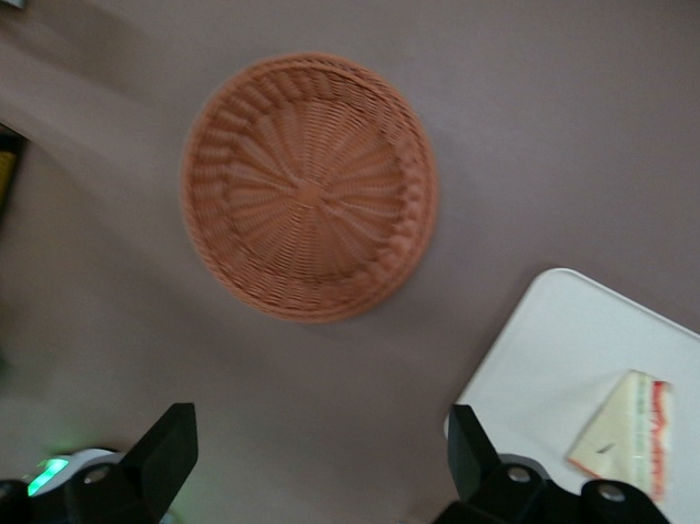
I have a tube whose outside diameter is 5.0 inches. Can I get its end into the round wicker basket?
yep

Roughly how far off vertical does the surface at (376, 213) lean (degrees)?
90

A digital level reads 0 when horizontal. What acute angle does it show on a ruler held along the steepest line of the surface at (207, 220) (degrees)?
57

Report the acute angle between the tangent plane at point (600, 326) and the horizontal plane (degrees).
1

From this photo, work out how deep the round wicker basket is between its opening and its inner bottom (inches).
1.8

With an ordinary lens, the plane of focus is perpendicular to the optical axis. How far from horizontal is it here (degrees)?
14

